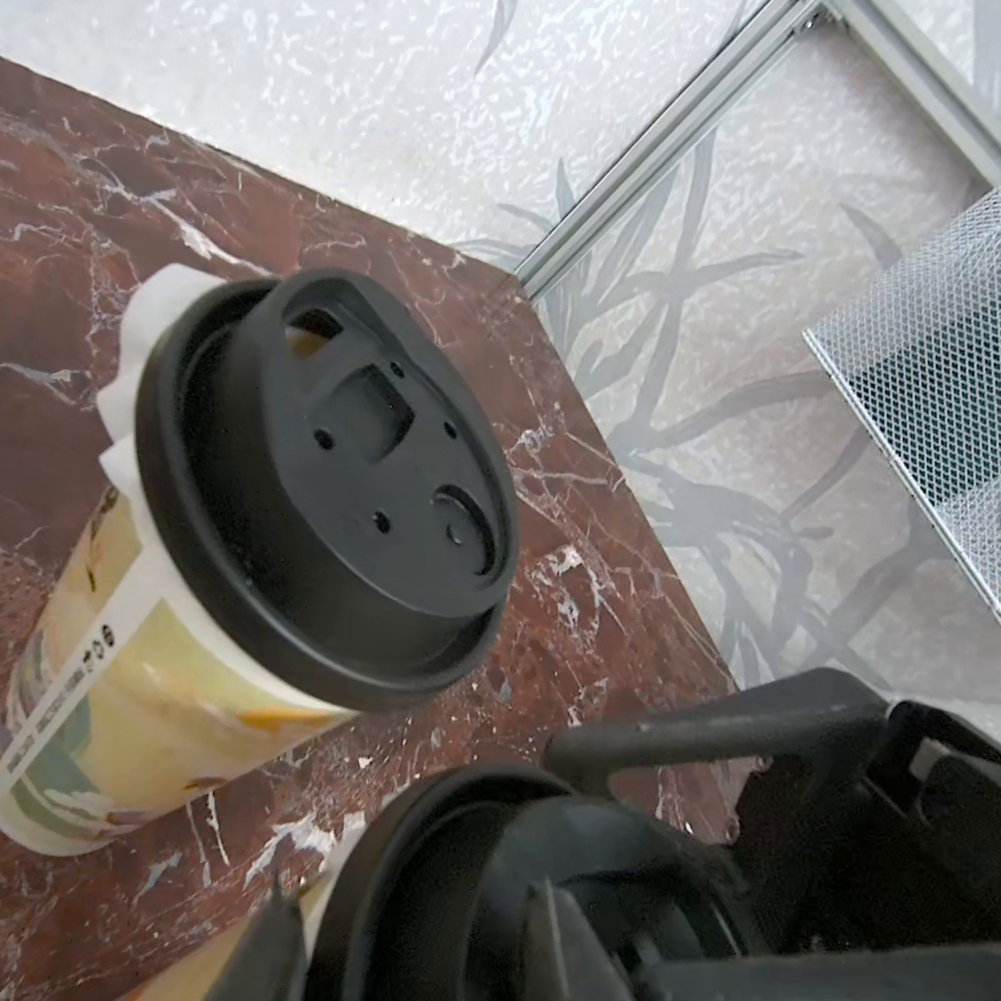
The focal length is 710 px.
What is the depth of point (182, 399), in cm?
12.2
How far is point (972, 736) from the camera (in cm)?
16.4
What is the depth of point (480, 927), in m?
0.09
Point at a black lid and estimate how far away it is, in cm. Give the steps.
Pixel: (327, 486)
Opposite edges: (203, 298), (456, 679)
Apparent span = sqrt((456 - 203)^2 + (679 - 298)^2) = 457 px
Physical span: about 8.4 cm
Distance from the camera = focal length * physical span / apparent span = 710 * 8.4 / 457 = 13.1 cm
